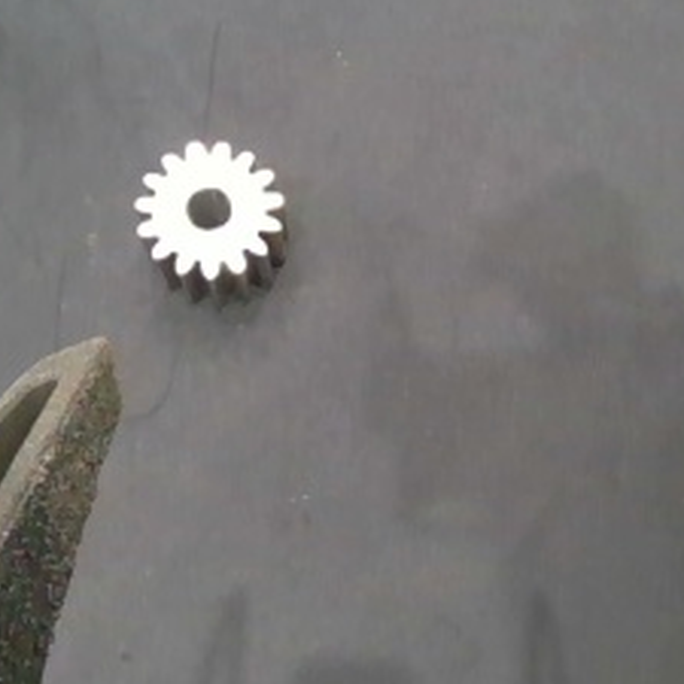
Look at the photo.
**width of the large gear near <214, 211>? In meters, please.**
0.047

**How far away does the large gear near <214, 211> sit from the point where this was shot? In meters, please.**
0.356

